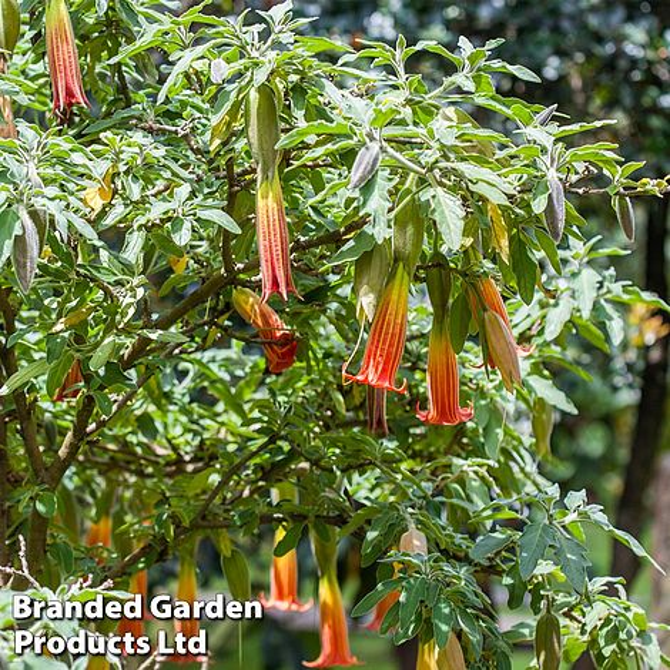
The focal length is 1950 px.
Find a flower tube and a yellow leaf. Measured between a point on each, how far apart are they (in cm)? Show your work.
Flower tube: at (270, 193), depth ≈ 151.2 cm
Yellow leaf: at (499, 231), depth ≈ 153.4 cm
Offset across the image ≈ 18.3 cm
Depth offset = 153.4 - 151.2 = 2.2 cm
Straight-line distance = √(offset across the image² + depth offset²) = √(18.3² + 2.2²) = 18.4 cm
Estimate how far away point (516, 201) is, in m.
1.56
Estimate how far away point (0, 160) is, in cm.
151.6
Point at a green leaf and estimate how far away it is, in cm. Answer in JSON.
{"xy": [523, 268], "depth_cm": 156.6}
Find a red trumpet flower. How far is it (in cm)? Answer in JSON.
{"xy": [331, 609], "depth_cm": 203.4}
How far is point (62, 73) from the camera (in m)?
1.67
